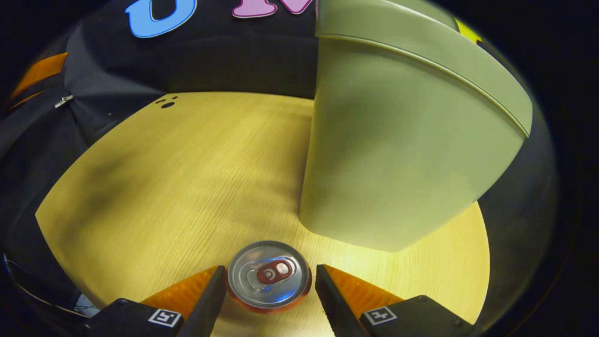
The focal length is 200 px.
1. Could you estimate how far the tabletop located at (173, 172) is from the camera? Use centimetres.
roughly 29.4 centimetres
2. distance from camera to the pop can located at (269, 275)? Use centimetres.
roughly 9.7 centimetres
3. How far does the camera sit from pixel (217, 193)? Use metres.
roughly 0.270 metres
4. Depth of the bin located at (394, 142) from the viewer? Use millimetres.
roughly 120 millimetres
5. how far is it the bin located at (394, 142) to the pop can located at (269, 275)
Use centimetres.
roughly 12.7 centimetres
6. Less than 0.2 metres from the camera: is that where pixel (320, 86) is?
yes
